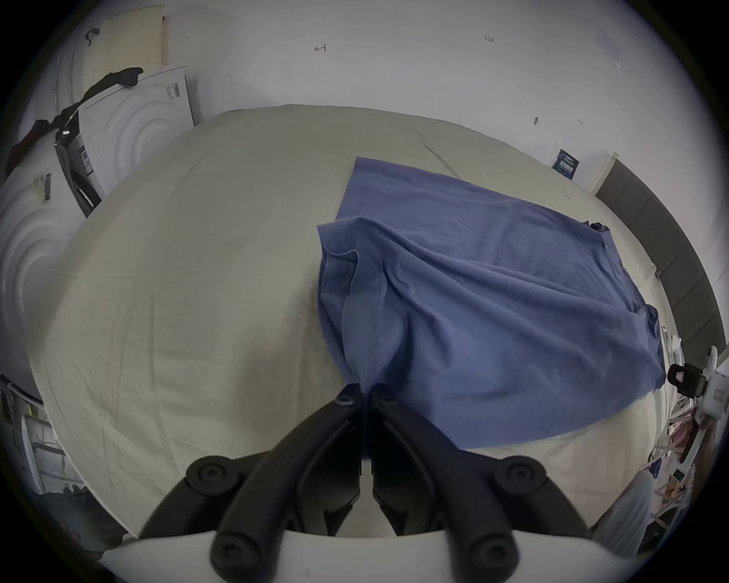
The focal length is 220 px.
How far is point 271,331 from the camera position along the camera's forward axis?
13.3 centimetres

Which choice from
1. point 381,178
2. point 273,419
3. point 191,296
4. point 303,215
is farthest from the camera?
point 381,178

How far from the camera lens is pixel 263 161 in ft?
0.860

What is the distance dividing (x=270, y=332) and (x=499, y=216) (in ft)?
0.910

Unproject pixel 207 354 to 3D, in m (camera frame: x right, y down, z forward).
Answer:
(-0.106, 0.042, 0.118)

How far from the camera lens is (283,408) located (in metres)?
0.107

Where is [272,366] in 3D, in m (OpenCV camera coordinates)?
(-0.057, 0.045, 0.121)

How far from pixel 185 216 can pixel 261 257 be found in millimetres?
144

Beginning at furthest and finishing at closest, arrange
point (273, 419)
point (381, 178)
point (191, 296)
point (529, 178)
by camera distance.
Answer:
1. point (529, 178)
2. point (381, 178)
3. point (191, 296)
4. point (273, 419)

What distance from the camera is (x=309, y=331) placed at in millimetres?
135

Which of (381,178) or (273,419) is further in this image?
(381,178)

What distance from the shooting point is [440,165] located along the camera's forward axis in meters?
0.303

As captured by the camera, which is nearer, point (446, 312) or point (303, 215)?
point (446, 312)

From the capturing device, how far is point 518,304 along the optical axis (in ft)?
0.515

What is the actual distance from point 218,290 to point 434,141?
0.503 m

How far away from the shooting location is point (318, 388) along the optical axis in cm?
11.7

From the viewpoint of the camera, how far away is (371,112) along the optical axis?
547 millimetres

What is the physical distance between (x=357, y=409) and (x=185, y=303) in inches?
6.12

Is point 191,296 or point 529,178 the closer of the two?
point 191,296

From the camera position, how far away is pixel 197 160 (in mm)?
277

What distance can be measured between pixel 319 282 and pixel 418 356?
85 mm

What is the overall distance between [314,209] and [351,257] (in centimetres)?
9.0

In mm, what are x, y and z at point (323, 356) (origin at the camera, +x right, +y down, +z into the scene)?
(-26, 40, 127)
